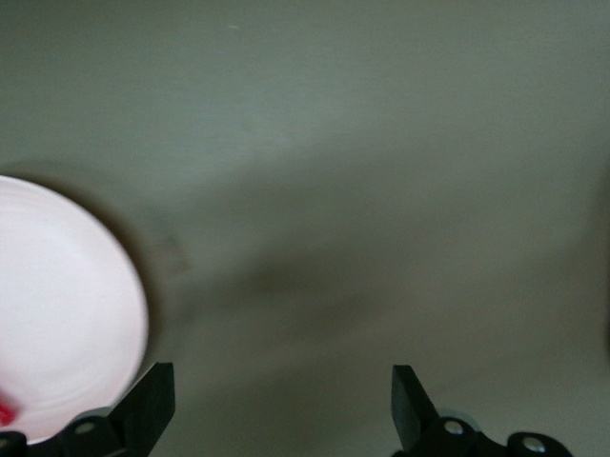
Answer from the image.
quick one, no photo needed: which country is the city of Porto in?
Porto is in Portugal.
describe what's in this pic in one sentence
A dull grey-green surface with a pale pinkish round plate partly in view on the left, a bit of something red at the plate's lower left, and two black gripper fingers along the bottom edge.
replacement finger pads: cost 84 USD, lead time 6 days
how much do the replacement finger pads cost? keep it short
84 USD
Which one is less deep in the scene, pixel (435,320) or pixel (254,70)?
pixel (254,70)
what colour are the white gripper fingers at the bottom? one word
Black
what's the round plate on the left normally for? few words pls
Holding or serving food
